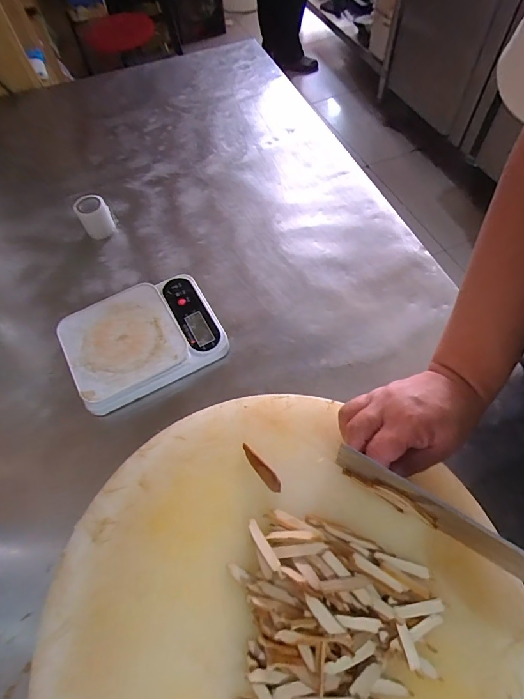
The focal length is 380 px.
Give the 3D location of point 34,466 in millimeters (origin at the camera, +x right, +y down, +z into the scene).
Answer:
(-270, 138, 455)

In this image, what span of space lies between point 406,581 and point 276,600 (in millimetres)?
110

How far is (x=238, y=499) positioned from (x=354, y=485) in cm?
11.4

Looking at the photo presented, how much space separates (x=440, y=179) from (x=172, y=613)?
1.960m

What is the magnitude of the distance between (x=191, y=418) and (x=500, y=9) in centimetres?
171.0

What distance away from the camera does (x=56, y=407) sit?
492mm

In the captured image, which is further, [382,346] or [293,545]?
[382,346]

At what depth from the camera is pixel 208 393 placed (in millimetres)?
491

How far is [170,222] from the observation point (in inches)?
25.58

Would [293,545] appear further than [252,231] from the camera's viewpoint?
No

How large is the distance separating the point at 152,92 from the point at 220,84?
6.08 inches

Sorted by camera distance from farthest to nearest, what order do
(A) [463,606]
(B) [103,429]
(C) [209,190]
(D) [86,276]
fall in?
(C) [209,190], (D) [86,276], (B) [103,429], (A) [463,606]

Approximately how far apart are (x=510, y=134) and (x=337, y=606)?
1.807 meters

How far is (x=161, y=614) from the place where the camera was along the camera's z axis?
0.329 meters

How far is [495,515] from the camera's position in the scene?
402 millimetres

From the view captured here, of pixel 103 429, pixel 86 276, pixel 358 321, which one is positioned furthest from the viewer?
pixel 86 276

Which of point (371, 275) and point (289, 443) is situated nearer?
point (289, 443)

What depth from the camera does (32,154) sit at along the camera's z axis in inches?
29.93

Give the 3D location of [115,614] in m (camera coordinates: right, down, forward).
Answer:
(-0.126, 0.227, 0.329)

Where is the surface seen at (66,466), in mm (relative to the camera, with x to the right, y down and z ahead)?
(-233, 139, 458)

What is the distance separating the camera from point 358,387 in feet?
1.586

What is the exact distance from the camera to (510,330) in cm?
33.2

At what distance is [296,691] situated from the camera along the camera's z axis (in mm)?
283
